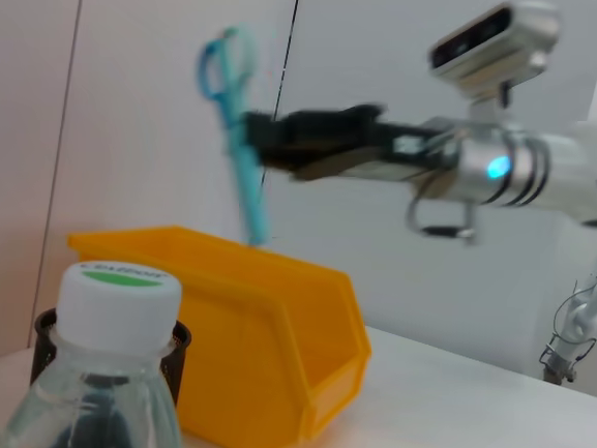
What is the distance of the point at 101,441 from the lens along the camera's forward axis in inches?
6.42

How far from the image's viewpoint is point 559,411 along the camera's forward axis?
66.5 cm

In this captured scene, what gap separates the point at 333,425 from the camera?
1.718 ft

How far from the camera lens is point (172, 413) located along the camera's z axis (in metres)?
0.18

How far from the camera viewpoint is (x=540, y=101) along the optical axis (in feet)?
2.56

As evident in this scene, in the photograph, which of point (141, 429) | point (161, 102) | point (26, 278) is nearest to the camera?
point (141, 429)

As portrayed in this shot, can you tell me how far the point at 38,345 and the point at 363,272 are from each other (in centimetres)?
58.7

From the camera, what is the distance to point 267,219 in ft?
3.00

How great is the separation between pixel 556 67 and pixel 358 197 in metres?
0.29

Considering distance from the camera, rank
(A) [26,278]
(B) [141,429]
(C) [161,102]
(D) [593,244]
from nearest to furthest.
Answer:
(B) [141,429]
(A) [26,278]
(C) [161,102]
(D) [593,244]

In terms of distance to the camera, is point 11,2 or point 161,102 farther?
point 161,102

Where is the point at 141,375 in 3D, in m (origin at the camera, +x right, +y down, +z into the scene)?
(-0.042, 0.041, 0.170)

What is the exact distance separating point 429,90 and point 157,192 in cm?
37.9

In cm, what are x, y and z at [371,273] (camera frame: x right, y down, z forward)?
(10.1, 6.8, 86.6)

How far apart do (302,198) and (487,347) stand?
31.8cm

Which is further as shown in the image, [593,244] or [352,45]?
[593,244]

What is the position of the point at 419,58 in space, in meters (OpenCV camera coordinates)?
(0.158, -0.216, 0.825)

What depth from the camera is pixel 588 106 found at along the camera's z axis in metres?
0.76

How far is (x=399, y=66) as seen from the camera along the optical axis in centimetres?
83.4

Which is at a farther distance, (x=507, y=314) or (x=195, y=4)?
(x=507, y=314)

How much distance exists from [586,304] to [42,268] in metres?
1.69

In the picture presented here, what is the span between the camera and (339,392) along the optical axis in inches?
18.87

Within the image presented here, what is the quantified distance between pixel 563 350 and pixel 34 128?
1741 mm
